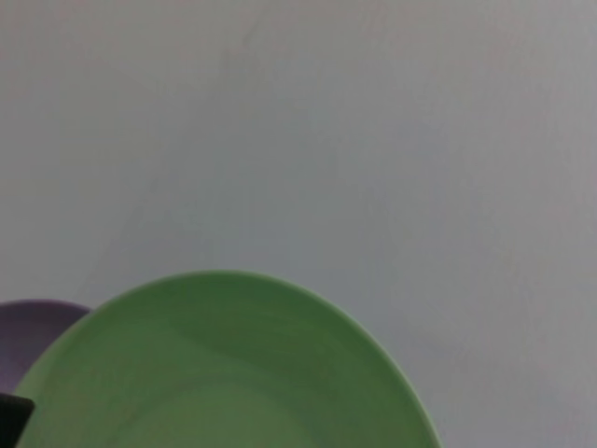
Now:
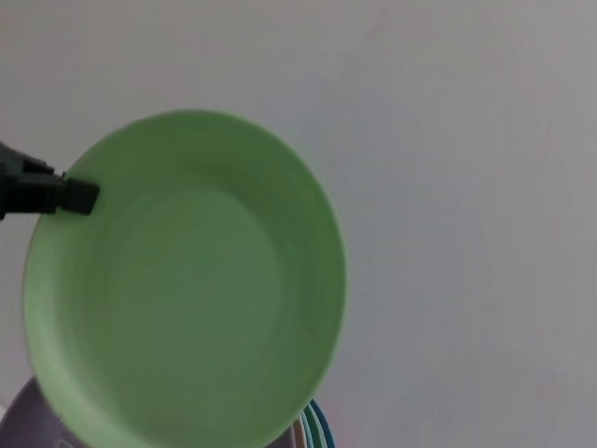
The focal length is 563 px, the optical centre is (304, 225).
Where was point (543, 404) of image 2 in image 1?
[440, 374]
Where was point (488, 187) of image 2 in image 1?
[389, 161]
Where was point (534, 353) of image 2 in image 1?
[432, 324]
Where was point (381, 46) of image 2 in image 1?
[284, 13]
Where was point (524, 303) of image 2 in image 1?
[423, 276]
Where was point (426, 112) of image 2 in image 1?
[330, 84]
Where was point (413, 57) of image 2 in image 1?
[316, 26]
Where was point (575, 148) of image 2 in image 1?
[471, 122]
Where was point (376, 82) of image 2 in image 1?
[279, 51]
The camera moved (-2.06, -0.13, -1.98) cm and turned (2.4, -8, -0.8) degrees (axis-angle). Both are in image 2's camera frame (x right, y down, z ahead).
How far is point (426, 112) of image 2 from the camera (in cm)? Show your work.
In image 1: (330, 84)
Lens distortion: small
With the camera's turn undone = (330, 84) rotated by (-2.4, 8, 0.8) degrees = (411, 108)
Shift in x = 411 − 426 = -15 px
Pixels from centre = 411 − 304 = 107 px
Depth = (focal length × move right − pixels from centre × move ahead) / shift = (563 × (-2.06) − 107 × (-1.98)) / (-15) = (-1159.78 − (-211.86)) / (-15) = -947.92 / (-15) = 63.2 cm
